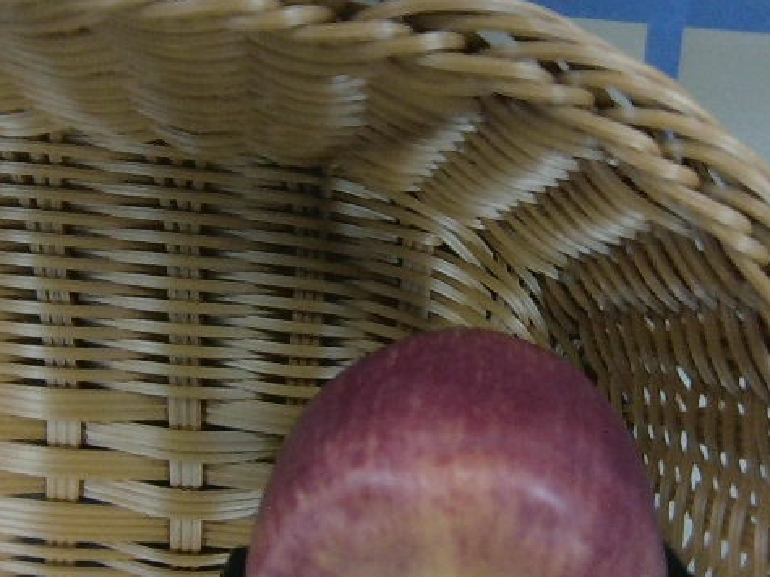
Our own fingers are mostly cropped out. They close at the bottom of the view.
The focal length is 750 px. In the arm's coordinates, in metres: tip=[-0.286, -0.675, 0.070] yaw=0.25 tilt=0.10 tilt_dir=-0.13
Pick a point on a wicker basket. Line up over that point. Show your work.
Wicker basket: at (187, 166)
Spot straight below the gripper: (415, 478)
Offset right in the picture ≈ -0.058 m
Offset up in the picture ≈ 0.088 m
Picture right, in the arm's axes = (cos(yaw), sin(yaw)) = (cos(0.25), sin(0.25)) = (0.969, 0.247)
Picture up, in the arm's axes = (-sin(yaw), cos(yaw)) = (-0.247, 0.969)
Move = offset right × picture right + offset up × picture up = -0.058 × (0.969, 0.247) + 0.088 × (-0.247, 0.969) = (-0.078, 0.071) m
New position = tip + move = (-0.286, -0.675) + (-0.078, 0.071) = (-0.364, -0.604) m
Distance to move = √((-0.078)² + 0.071²) = 0.105 m
Lined up already (within 0.02 m)? 0.105 ≥ 0.02, so no
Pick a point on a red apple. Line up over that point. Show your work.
Red apple: at (457, 538)
Spot straight below the gripper: (415, 478)
Offset right in the picture ≈ -0.006 m (measured in the arm's xy plane; from this camera angle, the point appears right of the landing spot)
Offset up in the picture ≈ 0.030 m (measured in the arm's xy plane; from this camera angle, the point appears below the landing spot)
Picture right, in the arm's axes = (cos(yaw), sin(yaw)) = (cos(0.25), sin(0.25)) = (0.969, 0.247)
Picture up, in the arm's axes = (-sin(yaw), cos(yaw)) = (-0.247, 0.969)
Move = offset right × picture right + offset up × picture up = -0.006 × (0.969, 0.247) + 0.030 × (-0.247, 0.969) = (-0.013, 0.028) m
New position = tip + move = (-0.286, -0.675) + (-0.013, 0.028) = (-0.299, -0.647) m
Distance to move = √((-0.013)² + 0.028²) = 0.031 m
Lined up already (within 0.02 m)? 0.031 ≥ 0.02, so no
